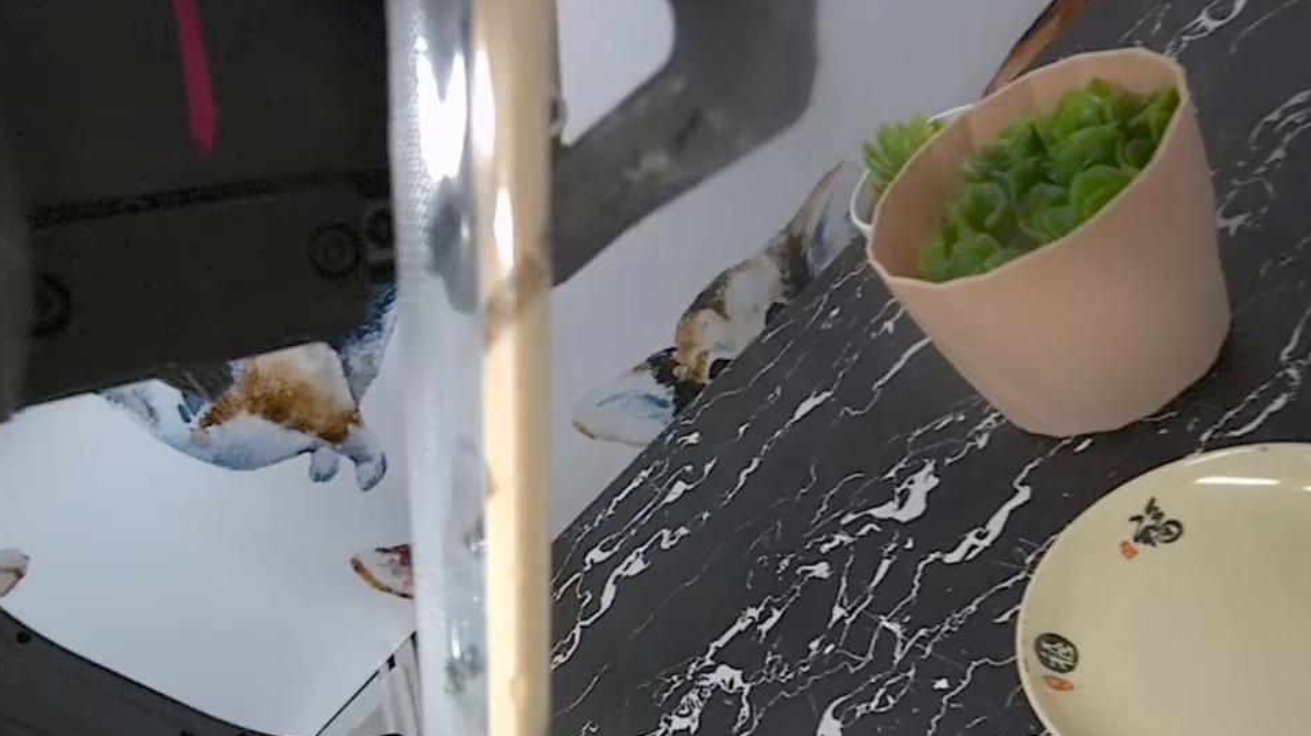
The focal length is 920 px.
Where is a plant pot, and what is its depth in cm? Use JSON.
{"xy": [1085, 331], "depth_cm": 38.9}
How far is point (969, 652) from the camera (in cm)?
42.4
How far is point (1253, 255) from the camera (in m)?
0.441
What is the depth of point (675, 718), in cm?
53.0
